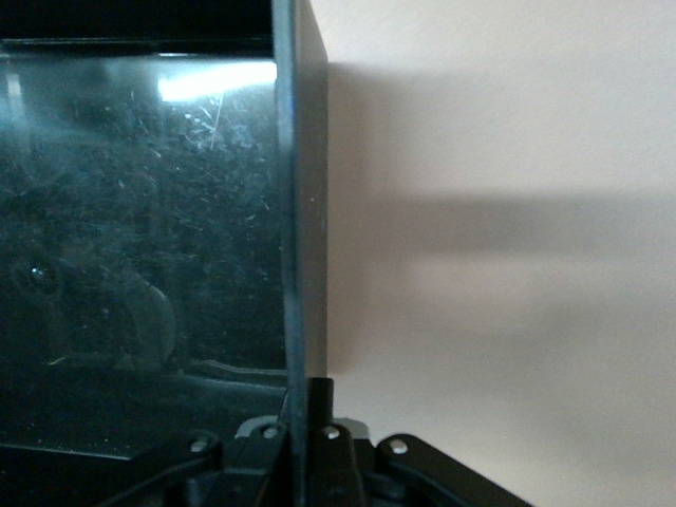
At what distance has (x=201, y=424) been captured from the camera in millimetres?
219

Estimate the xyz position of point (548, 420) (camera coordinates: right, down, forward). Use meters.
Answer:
(0.119, 0.095, 0.233)

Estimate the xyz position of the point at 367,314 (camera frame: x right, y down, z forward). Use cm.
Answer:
(1.5, 3.3, 23.2)

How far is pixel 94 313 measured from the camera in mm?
211

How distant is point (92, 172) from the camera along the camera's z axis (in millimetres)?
191

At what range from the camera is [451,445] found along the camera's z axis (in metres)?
0.246

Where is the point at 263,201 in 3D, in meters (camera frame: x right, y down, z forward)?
(-0.036, -0.025, 0.188)

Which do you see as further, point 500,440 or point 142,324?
point 500,440

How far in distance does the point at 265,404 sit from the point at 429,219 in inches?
5.09

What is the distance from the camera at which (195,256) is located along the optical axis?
19.8cm

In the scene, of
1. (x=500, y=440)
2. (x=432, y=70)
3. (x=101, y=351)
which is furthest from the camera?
(x=500, y=440)

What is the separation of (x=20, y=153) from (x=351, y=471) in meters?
0.207

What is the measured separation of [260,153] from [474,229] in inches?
4.47

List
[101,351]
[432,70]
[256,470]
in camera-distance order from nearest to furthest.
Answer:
1. [256,470]
2. [432,70]
3. [101,351]

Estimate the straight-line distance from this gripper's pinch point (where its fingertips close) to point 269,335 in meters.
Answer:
0.052

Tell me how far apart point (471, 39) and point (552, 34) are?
3.6 cm

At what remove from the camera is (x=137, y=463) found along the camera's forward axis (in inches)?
4.09

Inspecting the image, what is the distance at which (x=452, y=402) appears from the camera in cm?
23.9

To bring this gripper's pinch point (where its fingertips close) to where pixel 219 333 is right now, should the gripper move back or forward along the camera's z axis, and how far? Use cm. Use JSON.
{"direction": "forward", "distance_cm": 4.3}

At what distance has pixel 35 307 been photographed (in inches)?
8.42

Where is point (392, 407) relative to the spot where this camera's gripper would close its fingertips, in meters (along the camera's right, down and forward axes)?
(0.042, 0.032, 0.081)

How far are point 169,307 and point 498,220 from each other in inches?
6.80

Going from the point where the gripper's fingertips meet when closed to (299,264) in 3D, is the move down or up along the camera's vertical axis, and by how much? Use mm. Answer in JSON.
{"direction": "up", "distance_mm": 58}

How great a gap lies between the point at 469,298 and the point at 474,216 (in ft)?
0.148

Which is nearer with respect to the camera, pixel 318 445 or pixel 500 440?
pixel 318 445

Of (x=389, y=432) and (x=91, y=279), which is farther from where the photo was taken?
(x=389, y=432)

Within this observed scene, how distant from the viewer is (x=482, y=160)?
7.94 inches
